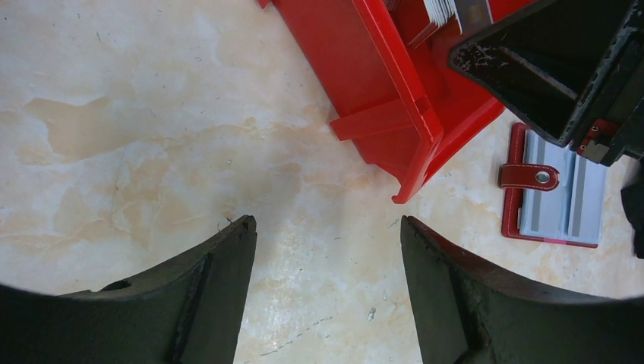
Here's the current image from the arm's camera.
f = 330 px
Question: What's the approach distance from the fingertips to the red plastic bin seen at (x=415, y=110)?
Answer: 0.035 m

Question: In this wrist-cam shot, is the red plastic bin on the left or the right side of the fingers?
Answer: right

